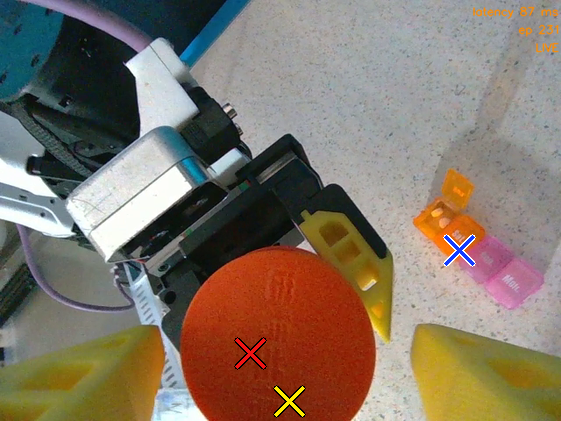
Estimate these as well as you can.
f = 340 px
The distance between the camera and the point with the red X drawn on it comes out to 8 cm.
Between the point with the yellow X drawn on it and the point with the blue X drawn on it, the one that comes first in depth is the point with the yellow X drawn on it.
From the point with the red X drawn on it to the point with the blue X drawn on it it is 29 cm.
